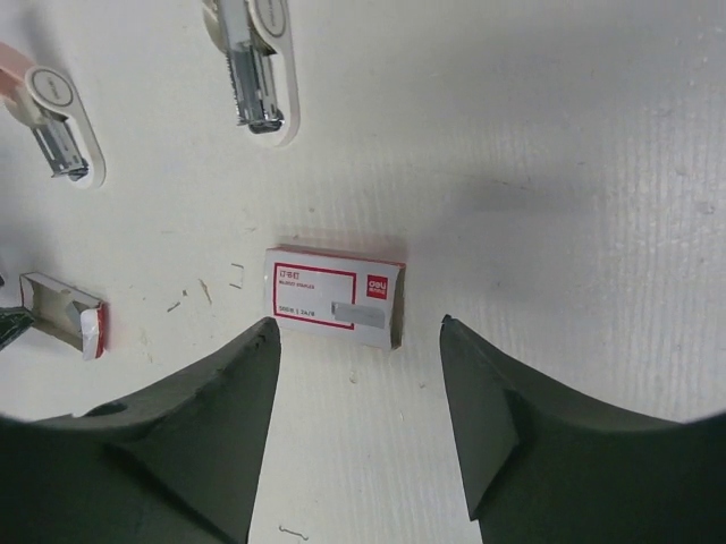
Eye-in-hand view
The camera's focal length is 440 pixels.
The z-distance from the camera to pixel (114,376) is 11.9 in.
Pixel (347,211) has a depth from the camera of 8.0 in.
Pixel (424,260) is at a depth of 7.7 in.
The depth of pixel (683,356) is 6.4 in.
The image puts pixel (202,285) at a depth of 9.8 in.
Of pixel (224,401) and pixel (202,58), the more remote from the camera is pixel (202,58).
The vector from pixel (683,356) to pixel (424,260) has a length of 4.1 in.
